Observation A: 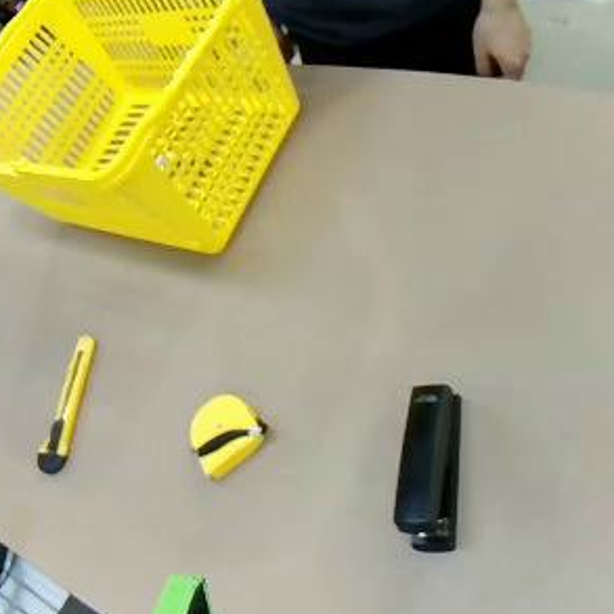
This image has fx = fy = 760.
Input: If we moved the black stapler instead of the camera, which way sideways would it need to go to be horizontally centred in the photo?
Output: Left.
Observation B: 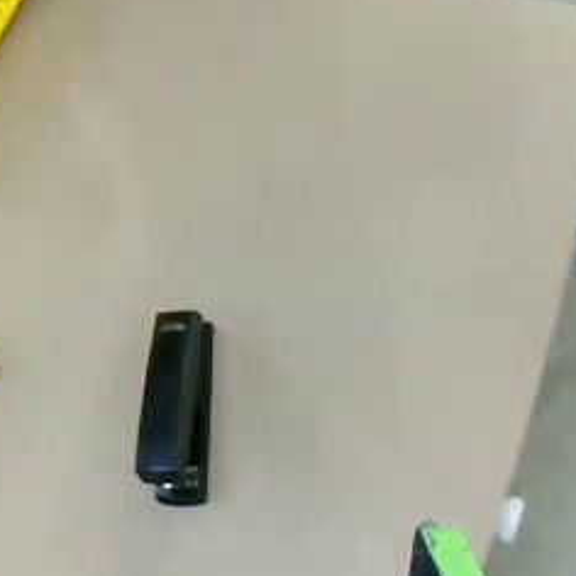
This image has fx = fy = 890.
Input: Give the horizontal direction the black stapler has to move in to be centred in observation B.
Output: Right.
